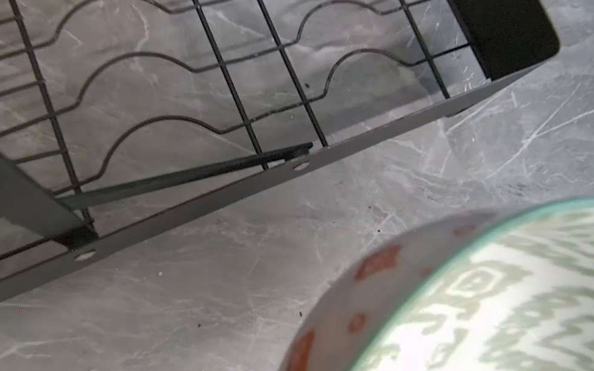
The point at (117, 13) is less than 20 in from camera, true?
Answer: yes
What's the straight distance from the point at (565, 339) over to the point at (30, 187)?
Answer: 5.6 in
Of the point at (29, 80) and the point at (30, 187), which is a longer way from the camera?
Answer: the point at (29, 80)
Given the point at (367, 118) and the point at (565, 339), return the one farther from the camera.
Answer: the point at (367, 118)
